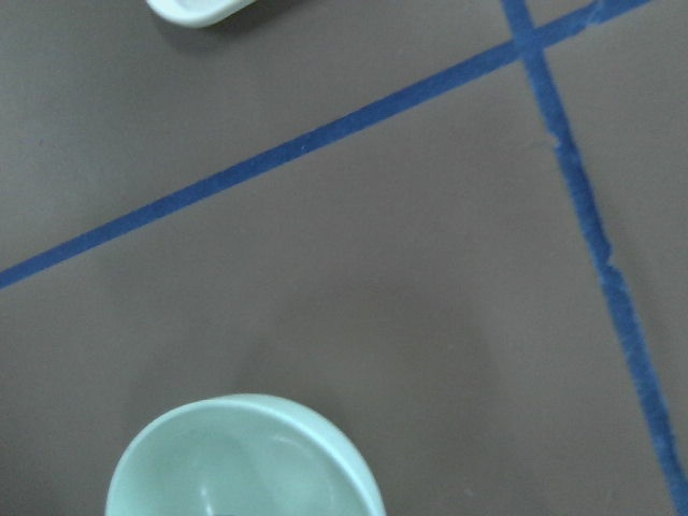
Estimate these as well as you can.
Q: Report the depth value at the spot at (274, 175).
A: 0.26m
Q: What's the depth to the spot at (357, 255)?
A: 0.25m
Q: the camera and the spot at (247, 353) more than 0.2m apart?
A: Yes
Q: Can you tell me whether the spot at (119, 68) or the spot at (624, 47) is closer to the camera?
A: The spot at (624, 47)
